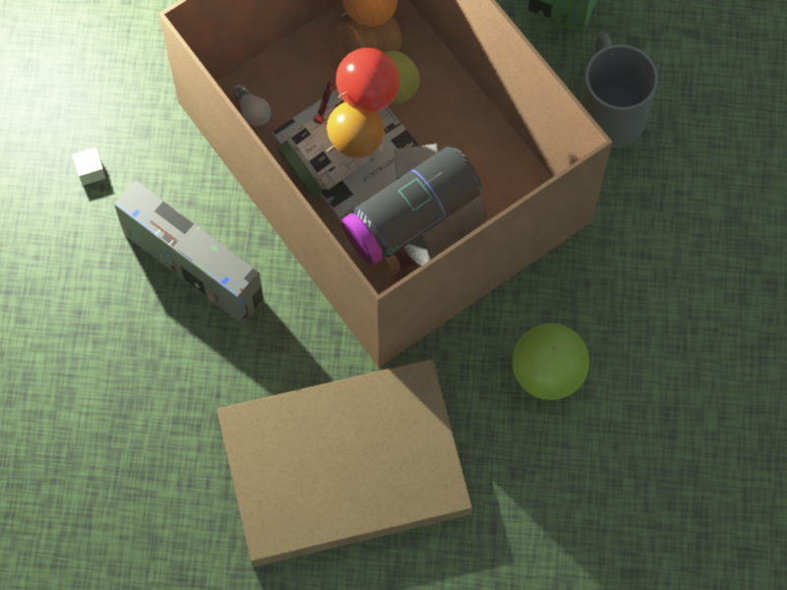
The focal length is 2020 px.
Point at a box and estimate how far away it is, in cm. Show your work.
Location: (343, 462)
Opposite edges: (234, 487), (453, 436)
Size in the image = √((453 - 234)² + (487 - 436)²) = 225 px
Real size ≈ 24.2 cm
Distance from the camera = focal length · real size / size in the image = 2020 · 24.2 / 225 = 217.3 cm
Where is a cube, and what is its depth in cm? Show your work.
Location: (89, 166)
Opposite edges: (84, 151), (94, 181)
Size in the image = √((94 - 84)² + (181 - 151)²) = 32 px
Real size ≈ 3.6 cm
Distance from the camera = focal length · real size / size in the image = 2020 · 3.6 / 32 = 227.2 cm
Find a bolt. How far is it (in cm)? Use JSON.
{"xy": [324, 104], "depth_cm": 224.0}
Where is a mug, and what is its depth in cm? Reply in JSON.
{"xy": [619, 89], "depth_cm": 235.7}
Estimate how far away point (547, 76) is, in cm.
213.8
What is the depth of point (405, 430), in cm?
218.8
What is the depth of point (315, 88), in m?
2.358
